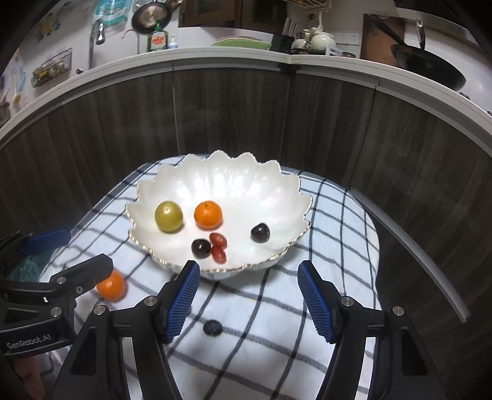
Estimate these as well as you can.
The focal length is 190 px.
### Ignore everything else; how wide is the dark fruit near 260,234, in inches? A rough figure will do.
1 in.

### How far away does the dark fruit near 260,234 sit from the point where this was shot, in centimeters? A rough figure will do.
28 cm.

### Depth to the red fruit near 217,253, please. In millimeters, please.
251 mm.

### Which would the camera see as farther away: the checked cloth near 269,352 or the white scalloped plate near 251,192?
The white scalloped plate.

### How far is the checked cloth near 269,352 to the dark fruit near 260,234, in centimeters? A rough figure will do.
16 cm.

